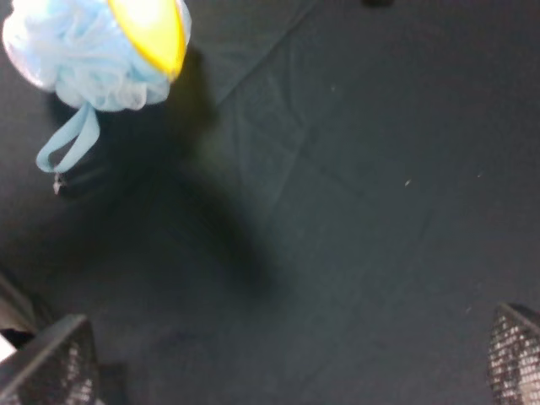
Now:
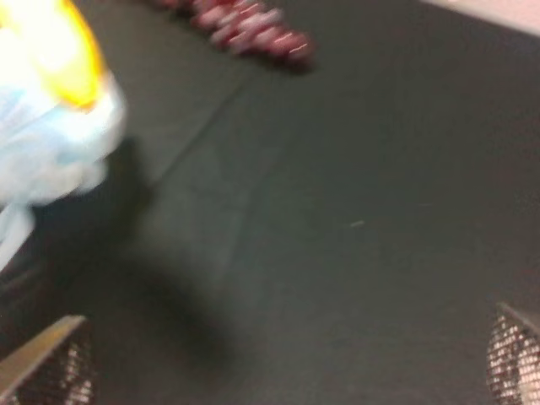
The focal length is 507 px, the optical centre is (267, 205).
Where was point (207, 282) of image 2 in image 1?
[253, 216]
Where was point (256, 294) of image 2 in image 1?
[295, 236]
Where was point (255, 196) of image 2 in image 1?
[310, 137]
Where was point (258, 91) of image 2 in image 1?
[334, 18]
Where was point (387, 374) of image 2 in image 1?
[399, 330]
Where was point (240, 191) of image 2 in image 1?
[297, 129]
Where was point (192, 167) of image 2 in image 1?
[254, 95]
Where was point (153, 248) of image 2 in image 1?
[208, 173]
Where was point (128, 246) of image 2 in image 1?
[185, 167]
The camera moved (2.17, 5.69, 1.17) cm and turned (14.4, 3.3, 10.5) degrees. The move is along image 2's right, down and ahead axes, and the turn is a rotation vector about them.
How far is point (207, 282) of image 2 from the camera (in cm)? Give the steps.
In image 1: (253, 216)
Lens distortion: small
With the camera's turn undone = (253, 216) rotated by (-14.4, -3.3, -10.5) degrees = (237, 352)
Shift in y = 352 - 282 = 70 px
Pixels from centre = 352 - 205 = 147 px
Depth = (focal length × move down - pixels from centre × move ahead) / shift = (507 × 5.69 - 147 × 1.17) / 70 = (2884.83 - 171.99) / 70 = 2712.84 / 70 = 38.8 cm
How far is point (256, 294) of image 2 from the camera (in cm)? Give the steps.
In image 1: (295, 236)
Lens distortion: small
With the camera's turn undone = (295, 236) rotated by (-14.4, -3.3, -10.5) degrees = (284, 365)
Shift in y = 365 - 294 = 71 px
Pixels from centre = 365 - 205 = 160 px
Depth = (focal length × move down - pixels from centre × move ahead) / shift = (507 × 5.69 - 160 × 1.17) / 71 = (2884.83 - 187.2) / 71 = 2697.63 / 71 = 38.0 cm
